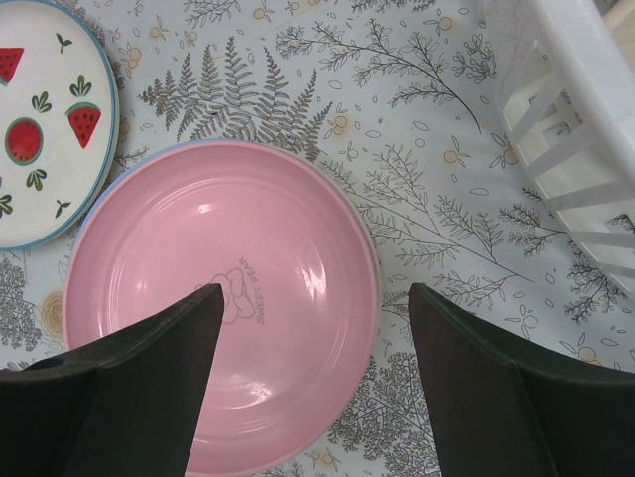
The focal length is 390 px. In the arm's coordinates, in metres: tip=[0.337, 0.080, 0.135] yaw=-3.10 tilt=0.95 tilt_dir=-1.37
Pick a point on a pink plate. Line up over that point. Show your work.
Pink plate: at (228, 328)
Spot straight below the gripper: (347, 283)
Gap right in the image ≈ -0.078 m
Gap up in the image ≈ -0.031 m
Image right, in the arm's axes = (cos(yaw), sin(yaw)) = (cos(-3.10), sin(-3.10)) = (-0.999, -0.042)
Image up, in the arm's axes = (-sin(yaw), cos(yaw)) = (0.042, -0.999)
Move = gap right · image right + gap up · image up = -0.078 · (-0.999, -0.042) + (-0.031) · (0.042, -0.999) = (0.077, 0.034) m
Target = tip + move = (0.337, 0.080) + (0.077, 0.034) = (0.414, 0.114) m
Length of the move = √(0.077² + 0.034²) = 0.084 m
Lined up before the move (within 0.02 m)? 0.084 ≥ 0.02, so no
